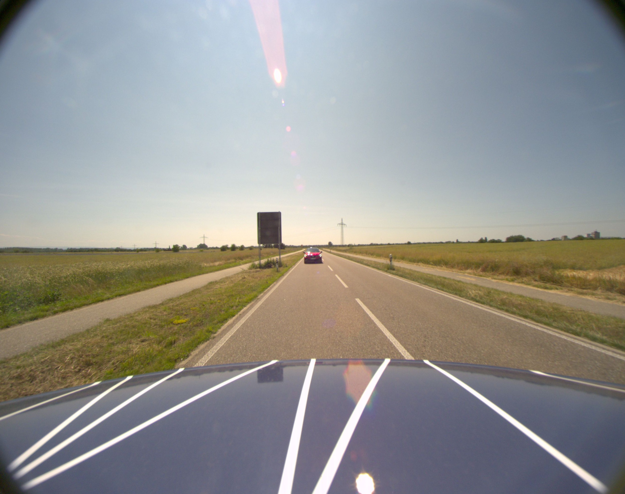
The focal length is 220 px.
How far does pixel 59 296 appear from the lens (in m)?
8.62

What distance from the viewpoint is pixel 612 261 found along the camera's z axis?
1804 cm

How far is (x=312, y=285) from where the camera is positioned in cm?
966

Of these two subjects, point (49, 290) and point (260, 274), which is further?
point (260, 274)

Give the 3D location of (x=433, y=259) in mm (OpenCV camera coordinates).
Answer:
(11764, 944, 21553)

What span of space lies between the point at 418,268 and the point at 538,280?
8.45 meters

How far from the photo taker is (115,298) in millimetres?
9270

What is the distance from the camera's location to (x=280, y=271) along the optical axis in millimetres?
14551

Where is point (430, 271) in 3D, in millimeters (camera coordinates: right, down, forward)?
(9004, 1723, 17002)

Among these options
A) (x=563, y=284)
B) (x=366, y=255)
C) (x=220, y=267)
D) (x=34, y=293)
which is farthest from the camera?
(x=366, y=255)

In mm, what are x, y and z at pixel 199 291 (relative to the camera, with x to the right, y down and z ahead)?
(-5231, 1914, 10031)

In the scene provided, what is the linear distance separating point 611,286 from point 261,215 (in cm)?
2110

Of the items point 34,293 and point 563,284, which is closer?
point 34,293

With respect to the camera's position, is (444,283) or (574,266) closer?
(444,283)

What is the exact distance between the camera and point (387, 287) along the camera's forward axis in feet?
29.5

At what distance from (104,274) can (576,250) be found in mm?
49142

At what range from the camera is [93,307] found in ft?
26.7

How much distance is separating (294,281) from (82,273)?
9907 mm

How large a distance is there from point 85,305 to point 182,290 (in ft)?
11.0

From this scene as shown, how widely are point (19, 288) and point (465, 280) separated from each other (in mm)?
19743

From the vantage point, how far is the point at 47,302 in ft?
26.1

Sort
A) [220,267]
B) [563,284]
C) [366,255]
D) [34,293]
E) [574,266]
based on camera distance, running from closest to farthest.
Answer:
1. [34,293]
2. [563,284]
3. [574,266]
4. [220,267]
5. [366,255]

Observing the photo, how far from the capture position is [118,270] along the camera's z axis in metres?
12.4
